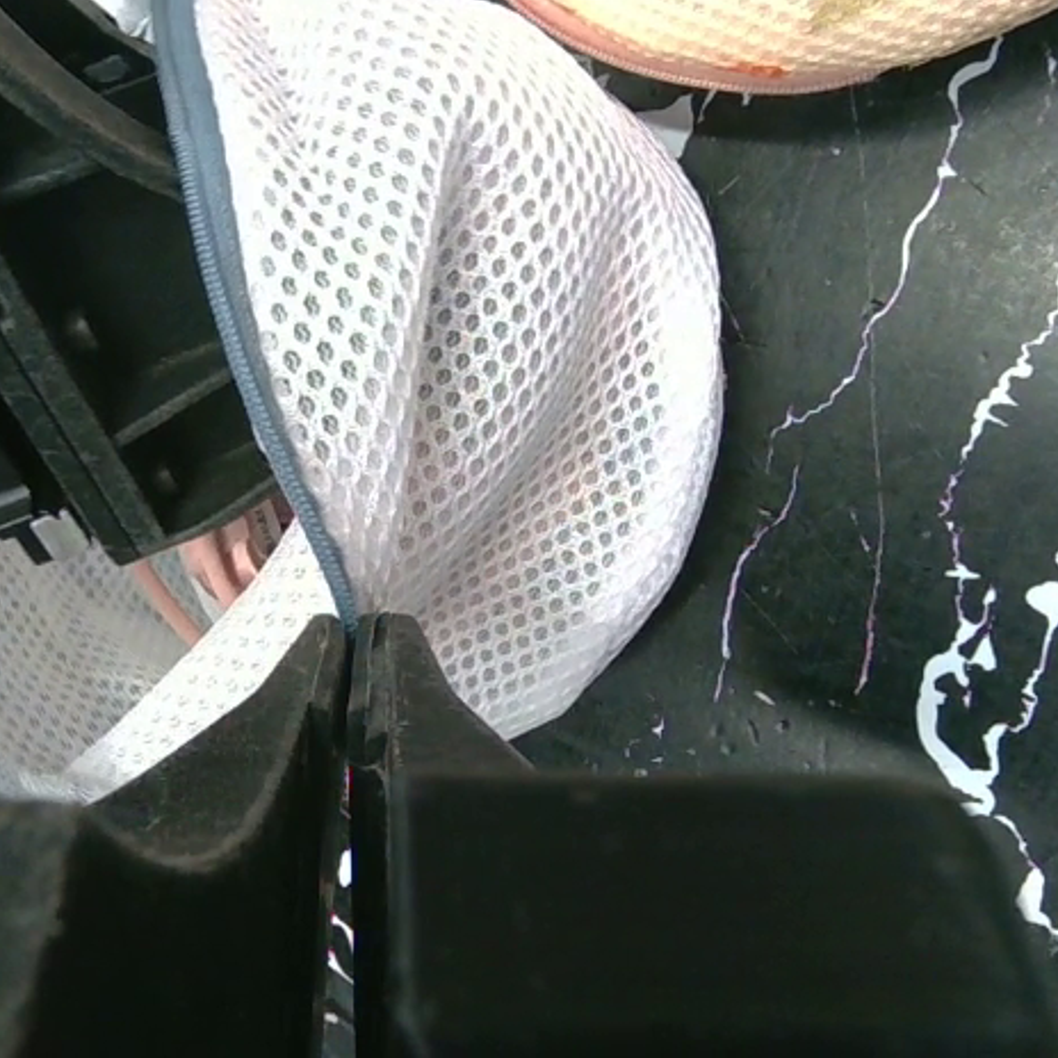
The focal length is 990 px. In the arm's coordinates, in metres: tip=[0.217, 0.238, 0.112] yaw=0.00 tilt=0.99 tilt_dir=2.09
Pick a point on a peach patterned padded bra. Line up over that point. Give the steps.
Peach patterned padded bra: pixel (712, 26)
Going straight down, the gripper lands at: (483, 605)
Error right in the picture: about 0.035 m
Error up in the picture: about 0.098 m
Picture right, in the arm's axes = (cos(yaw), sin(yaw)) = (cos(0.00), sin(0.00)) = (1.000, 0.000)
Picture up, in the arm's axes = (-sin(yaw), cos(yaw)) = (0.000, 1.000)
Move = error right * picture right + error up * picture up = 0.035 * (1.000, 0.000) + 0.098 * (0.000, 1.000) = (0.035, 0.098) m
Target = tip + move = (0.217, 0.238) + (0.035, 0.098) = (0.252, 0.336) m
Distance to move = sqrt(0.035^2 + 0.098^2) = 0.104 m
Lined up already (within 0.02 m)? 0.104 >= 0.02, so no
